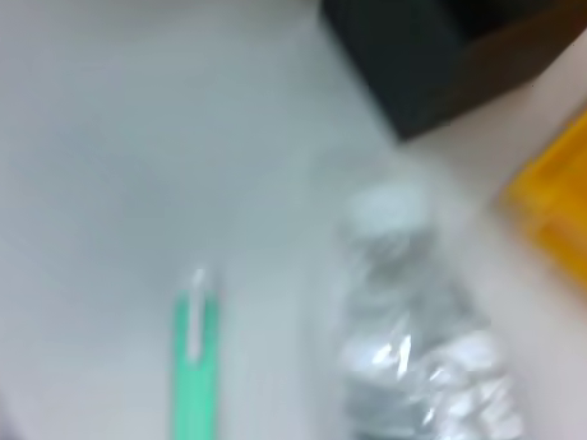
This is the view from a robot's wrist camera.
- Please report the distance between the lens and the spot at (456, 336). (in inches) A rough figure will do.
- Approximately 12 inches.
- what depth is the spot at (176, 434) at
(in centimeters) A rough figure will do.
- Roughly 30 centimeters.
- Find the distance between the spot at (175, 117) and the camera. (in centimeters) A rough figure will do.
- Roughly 33 centimeters from the viewpoint.
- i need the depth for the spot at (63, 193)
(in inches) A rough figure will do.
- About 12 inches from the camera.
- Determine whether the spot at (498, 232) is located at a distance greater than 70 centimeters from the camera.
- no
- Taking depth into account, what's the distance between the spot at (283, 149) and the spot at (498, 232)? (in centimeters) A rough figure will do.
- ~10 centimeters
